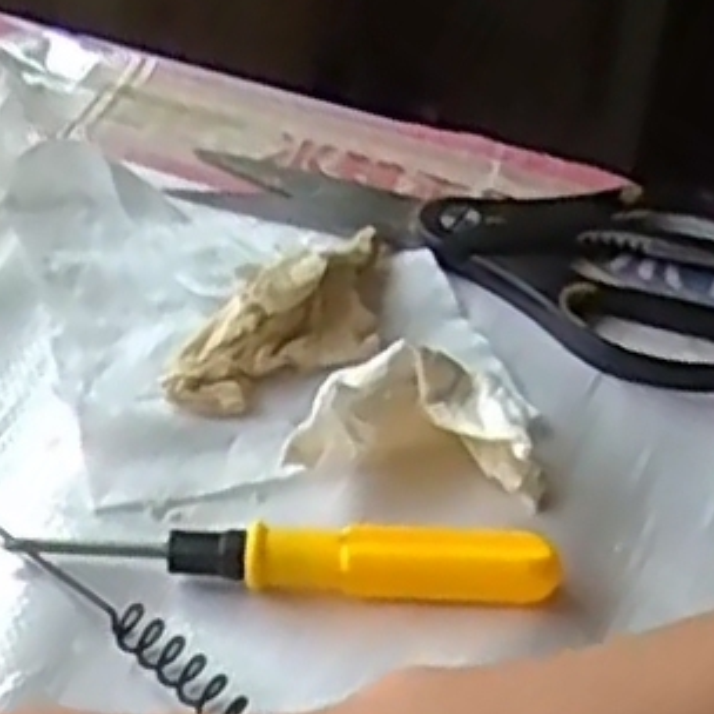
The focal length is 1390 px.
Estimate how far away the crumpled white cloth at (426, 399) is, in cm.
39.3
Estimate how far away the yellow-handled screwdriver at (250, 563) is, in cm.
36.9
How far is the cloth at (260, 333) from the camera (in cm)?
43.0
